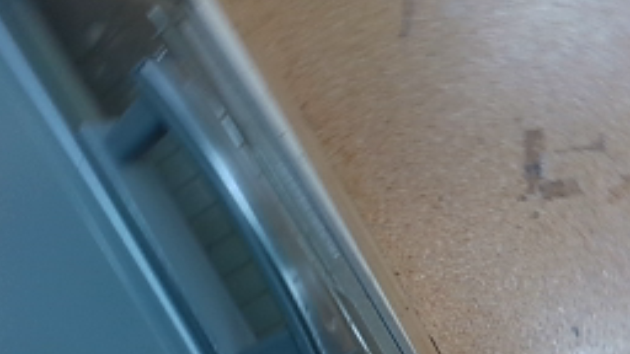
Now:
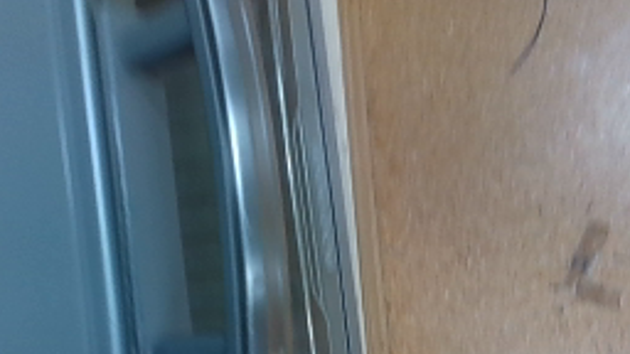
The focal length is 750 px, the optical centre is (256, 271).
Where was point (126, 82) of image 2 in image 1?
[127, 173]
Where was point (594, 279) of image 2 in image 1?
[550, 178]
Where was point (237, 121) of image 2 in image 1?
[227, 165]
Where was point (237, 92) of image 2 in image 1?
[219, 141]
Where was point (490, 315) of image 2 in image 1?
[482, 244]
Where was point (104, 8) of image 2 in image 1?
[84, 126]
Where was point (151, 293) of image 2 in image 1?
[214, 323]
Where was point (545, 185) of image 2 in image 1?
[476, 121]
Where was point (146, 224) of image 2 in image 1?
[188, 273]
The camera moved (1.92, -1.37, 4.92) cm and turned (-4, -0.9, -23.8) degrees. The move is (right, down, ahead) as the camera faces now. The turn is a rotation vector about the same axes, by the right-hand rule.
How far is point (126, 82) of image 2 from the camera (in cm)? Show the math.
Same point in image 1: (127, 173)
Lens distortion: small
Corrected for the turn = (127, 173) rotated by (4, 0.9, 23.8) degrees = (199, 79)
Disparity in x = 199 - 126 = 73 px
Pixels from centre = 199 - 256 = -57 px
Depth = (focal length · move right - pixels from centre · move ahead) / disparity = (750 · 1.92 - (-57) · 4.92) / 73 = (1440 - (-280.44)) / 73 = 1720.44 / 73 = 23.6 cm
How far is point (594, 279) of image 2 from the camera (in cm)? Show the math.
Same point in image 1: (550, 178)
Lens distortion: small
Corrected for the turn = (550, 178) rotated by (4, 0.9, 23.8) degrees = (588, 256)
Disparity in y = 256 - 279 = -23 px
Pixels from centre = 256 - 271 = -15 px
Depth = (focal length · move down - pixels from centre · move ahead) / disparity = (750 · (-1.37) - (-15) · 4.92) / (-23) = (-1027.5 - (-73.8)) / (-23) = -953.7 / (-23) = 41.5 cm
